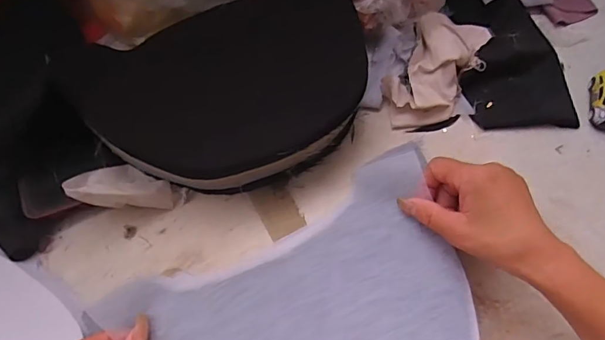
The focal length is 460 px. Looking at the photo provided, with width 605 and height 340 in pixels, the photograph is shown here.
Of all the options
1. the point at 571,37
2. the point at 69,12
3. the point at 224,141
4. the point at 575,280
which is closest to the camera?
the point at 575,280

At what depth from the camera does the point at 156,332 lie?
355 millimetres

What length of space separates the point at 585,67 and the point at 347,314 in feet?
1.222

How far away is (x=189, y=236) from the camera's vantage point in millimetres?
437

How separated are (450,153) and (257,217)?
0.654 ft

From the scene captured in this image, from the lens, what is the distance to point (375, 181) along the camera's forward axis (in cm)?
38.7

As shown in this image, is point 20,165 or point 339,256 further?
point 20,165

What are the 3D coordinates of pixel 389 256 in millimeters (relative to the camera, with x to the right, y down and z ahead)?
(70, 69, 360)

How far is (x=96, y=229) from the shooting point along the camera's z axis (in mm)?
449

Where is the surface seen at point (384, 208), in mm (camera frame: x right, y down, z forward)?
(68, 32, 379)

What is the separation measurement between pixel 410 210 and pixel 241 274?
145 mm

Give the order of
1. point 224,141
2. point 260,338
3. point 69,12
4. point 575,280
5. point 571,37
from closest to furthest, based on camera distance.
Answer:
point 575,280 < point 260,338 < point 224,141 < point 571,37 < point 69,12

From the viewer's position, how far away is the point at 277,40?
0.462 metres

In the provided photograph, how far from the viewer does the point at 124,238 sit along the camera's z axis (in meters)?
0.440

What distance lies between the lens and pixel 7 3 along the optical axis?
1.828 feet

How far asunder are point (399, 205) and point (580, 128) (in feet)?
0.725

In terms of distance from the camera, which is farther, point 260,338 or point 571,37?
point 571,37

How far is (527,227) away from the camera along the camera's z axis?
31.9cm

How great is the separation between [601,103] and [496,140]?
109mm

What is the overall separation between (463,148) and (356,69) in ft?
0.436

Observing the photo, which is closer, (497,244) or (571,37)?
(497,244)

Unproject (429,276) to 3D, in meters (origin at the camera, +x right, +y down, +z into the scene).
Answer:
(0.100, 0.084, 0.352)

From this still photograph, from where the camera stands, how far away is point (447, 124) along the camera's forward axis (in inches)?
18.27
